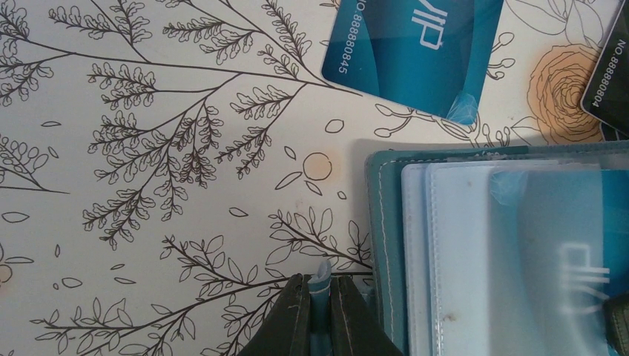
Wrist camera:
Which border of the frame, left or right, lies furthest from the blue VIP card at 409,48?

left

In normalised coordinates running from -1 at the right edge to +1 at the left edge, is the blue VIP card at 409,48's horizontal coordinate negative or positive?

negative

